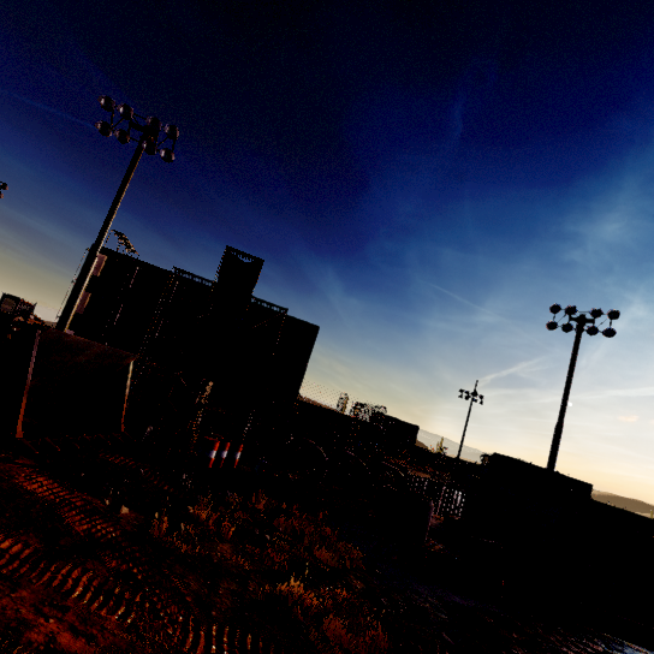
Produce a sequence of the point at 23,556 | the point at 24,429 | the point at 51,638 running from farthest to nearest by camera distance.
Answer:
the point at 24,429
the point at 23,556
the point at 51,638

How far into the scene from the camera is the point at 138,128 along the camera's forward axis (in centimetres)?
1485

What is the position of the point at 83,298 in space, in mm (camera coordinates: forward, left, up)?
(39401, 25087, 2796)

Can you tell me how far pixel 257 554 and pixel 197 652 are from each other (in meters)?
3.10

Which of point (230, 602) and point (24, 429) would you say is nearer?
point (230, 602)

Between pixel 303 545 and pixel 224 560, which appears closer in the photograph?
pixel 224 560

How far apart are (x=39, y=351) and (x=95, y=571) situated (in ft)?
16.4

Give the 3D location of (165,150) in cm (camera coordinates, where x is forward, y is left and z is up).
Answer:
(1487, 614, 664)

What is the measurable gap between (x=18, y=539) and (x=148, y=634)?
8.00 ft

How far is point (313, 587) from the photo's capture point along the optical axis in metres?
6.45

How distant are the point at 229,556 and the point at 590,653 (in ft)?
24.6

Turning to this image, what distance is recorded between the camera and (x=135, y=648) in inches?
149

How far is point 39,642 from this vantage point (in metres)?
3.30

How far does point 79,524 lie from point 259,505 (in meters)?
4.93

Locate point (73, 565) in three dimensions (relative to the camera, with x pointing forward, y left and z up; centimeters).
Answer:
(486, 334, -316)

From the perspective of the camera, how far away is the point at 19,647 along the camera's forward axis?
10.3 ft

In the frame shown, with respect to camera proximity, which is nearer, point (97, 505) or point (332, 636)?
point (332, 636)

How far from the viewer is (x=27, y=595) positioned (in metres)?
4.01

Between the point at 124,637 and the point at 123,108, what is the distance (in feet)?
52.8

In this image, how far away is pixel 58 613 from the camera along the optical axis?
3.88 meters

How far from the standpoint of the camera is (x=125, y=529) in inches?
239

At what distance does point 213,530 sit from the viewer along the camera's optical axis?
7433mm

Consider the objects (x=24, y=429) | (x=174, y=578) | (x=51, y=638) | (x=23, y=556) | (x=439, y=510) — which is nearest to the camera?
(x=51, y=638)
